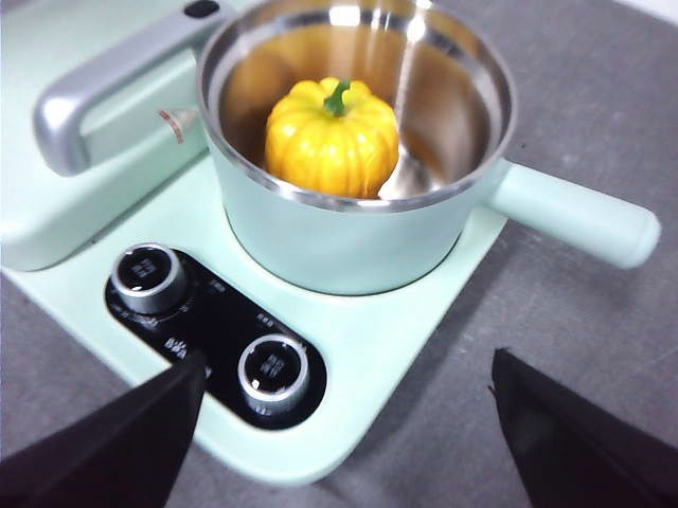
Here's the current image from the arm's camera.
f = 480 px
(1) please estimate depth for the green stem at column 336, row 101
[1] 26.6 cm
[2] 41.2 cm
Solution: 1
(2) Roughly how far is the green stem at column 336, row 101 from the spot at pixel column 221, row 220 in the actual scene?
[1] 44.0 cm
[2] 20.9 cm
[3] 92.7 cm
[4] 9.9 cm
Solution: 4
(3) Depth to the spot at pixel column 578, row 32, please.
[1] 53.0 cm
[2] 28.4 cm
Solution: 1
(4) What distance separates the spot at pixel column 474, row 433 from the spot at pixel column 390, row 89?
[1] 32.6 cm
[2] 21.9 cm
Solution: 2
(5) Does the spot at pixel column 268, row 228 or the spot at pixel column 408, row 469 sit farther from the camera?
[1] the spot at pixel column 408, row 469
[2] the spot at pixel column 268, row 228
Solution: 1
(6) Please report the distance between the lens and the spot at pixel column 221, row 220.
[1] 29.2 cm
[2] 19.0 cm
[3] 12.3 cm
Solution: 1
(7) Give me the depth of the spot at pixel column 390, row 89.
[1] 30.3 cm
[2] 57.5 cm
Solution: 1
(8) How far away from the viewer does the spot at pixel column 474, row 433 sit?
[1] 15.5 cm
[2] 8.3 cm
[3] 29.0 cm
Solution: 3
